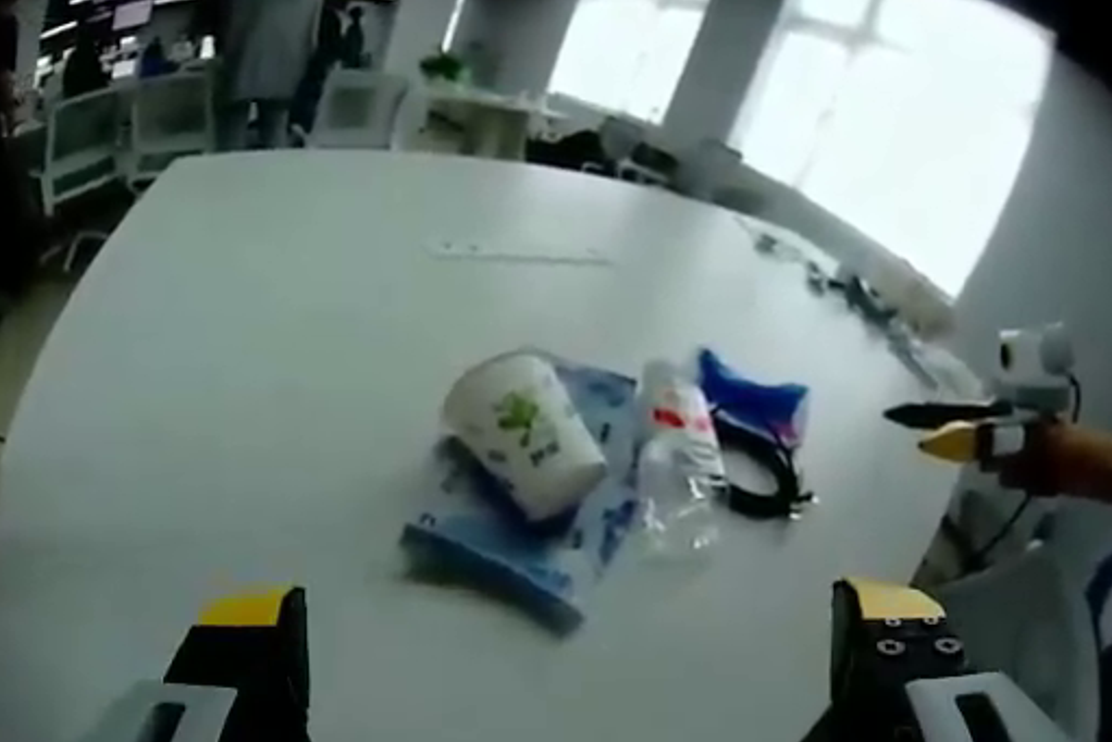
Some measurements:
I'm curious how wide the white paper cup is.
around 6.1 centimetres
length the white paper cup please
around 9.2 centimetres
What's the distance from my viewpoint to the white paper cup?
around 24.5 centimetres
